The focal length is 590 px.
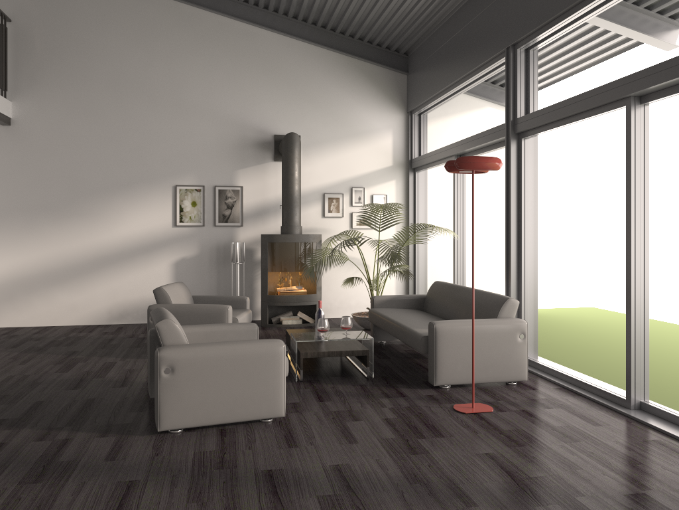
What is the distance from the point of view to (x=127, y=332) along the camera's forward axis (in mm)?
7439

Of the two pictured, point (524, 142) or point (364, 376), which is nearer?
point (364, 376)

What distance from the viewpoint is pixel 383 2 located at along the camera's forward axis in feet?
24.2

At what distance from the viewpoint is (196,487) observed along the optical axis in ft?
9.56

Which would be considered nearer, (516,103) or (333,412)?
(333,412)

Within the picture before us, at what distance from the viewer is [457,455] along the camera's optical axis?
3.34 metres

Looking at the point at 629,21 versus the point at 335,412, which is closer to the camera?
the point at 335,412

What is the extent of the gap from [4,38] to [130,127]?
6.24 ft

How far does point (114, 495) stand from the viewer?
9.27ft

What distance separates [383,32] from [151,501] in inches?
272

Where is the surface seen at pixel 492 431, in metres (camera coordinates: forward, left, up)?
(3.74, -0.97, -1.27)

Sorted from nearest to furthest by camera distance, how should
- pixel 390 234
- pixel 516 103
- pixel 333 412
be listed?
1. pixel 333 412
2. pixel 516 103
3. pixel 390 234

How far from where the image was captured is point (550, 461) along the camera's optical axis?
3.25 m

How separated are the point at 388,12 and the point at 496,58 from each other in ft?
6.70

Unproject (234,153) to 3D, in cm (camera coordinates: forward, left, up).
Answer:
(840, 150, 112)

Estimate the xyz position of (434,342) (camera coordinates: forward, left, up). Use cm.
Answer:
(472, -76, -89)

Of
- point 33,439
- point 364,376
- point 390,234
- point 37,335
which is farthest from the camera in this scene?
point 390,234

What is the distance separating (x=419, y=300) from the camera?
22.1ft

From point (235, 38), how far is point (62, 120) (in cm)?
262

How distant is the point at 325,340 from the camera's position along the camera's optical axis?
5009 mm

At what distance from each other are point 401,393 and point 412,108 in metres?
5.08

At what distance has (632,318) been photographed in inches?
163

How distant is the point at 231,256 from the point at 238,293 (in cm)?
52
